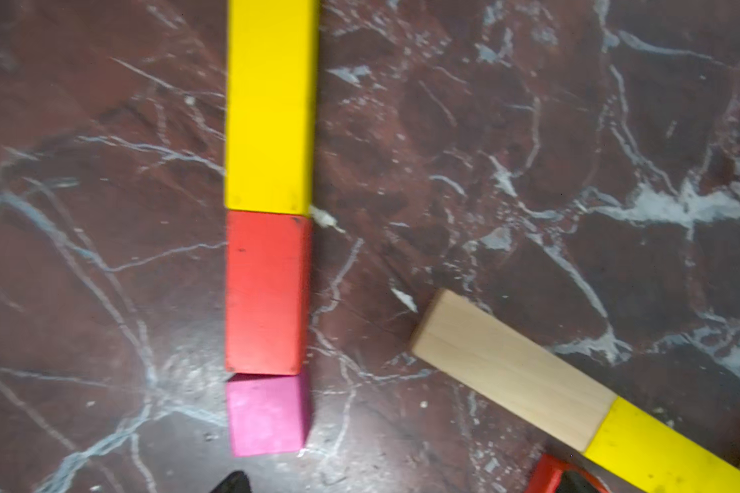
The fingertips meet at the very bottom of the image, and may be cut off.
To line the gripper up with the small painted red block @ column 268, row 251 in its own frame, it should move 5.4 centimetres to the left and 4.3 centimetres up.
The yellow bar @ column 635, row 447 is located 12.2 centimetres from the end effector's fingertips.
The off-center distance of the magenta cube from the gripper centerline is 5.6 centimetres to the left.
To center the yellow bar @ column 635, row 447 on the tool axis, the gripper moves 10.5 centimetres to the right and 3.9 centimetres down.
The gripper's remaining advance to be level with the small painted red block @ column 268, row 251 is 6.3 centimetres.
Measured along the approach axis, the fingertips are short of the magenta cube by 4.2 centimetres.
